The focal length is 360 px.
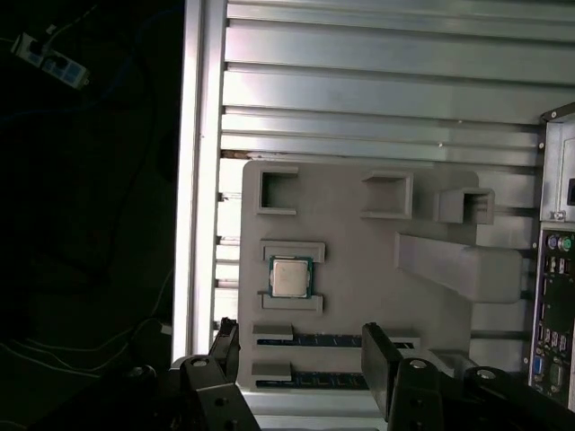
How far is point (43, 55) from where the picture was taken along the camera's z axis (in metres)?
1.12

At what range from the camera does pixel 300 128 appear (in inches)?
12.94

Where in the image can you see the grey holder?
(359, 243)

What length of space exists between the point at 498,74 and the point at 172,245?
1.03 m

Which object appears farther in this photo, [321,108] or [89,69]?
[89,69]

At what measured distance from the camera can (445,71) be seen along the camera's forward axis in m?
0.33

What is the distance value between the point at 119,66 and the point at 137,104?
0.439 feet

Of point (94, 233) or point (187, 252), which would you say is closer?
point (187, 252)

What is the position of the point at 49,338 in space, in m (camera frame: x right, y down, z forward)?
(-0.790, 0.391, 1.180)

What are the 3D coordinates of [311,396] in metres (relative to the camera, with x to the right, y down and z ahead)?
(0.024, 0.166, 0.336)

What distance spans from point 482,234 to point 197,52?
0.32m

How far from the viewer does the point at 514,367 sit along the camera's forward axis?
0.34 meters

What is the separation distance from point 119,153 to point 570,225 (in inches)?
46.28

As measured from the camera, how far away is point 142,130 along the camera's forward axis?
114.8 cm

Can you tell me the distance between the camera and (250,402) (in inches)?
13.19

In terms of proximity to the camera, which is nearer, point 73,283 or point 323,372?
point 323,372

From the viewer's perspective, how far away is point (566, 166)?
1.034ft

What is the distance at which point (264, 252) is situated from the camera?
31.5 centimetres
